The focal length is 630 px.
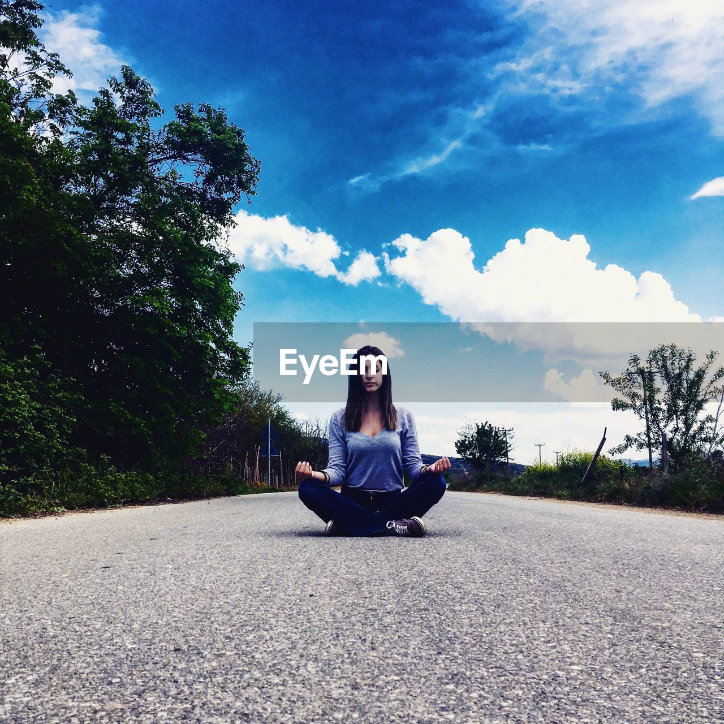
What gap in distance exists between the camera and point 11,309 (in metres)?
11.3

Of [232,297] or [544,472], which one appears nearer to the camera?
[232,297]

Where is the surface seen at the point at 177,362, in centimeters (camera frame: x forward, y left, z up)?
(1526, 447, -2)

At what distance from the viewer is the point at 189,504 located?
1254cm

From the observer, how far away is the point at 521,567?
12.6 feet

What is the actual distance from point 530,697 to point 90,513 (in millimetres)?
9276

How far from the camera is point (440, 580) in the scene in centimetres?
334

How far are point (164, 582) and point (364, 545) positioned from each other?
5.44 feet

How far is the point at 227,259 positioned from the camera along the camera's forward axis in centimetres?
1742

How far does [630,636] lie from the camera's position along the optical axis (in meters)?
2.34

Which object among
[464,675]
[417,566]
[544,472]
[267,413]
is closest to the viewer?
[464,675]

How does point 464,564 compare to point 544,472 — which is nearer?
point 464,564

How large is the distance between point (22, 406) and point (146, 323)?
14.2ft

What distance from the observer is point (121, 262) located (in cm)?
1406

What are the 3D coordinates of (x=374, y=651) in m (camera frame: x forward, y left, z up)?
(2.14, -0.04, -0.98)

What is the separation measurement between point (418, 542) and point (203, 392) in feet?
39.0

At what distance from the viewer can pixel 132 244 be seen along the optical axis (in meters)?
14.2

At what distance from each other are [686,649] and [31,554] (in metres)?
4.48

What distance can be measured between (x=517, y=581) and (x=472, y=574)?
263 mm

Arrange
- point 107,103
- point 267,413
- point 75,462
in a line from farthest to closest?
point 267,413, point 107,103, point 75,462

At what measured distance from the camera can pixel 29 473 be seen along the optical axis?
32.1 feet

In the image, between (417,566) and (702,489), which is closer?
(417,566)

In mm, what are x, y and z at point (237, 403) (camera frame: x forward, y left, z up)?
(17172, 3400, -1118)
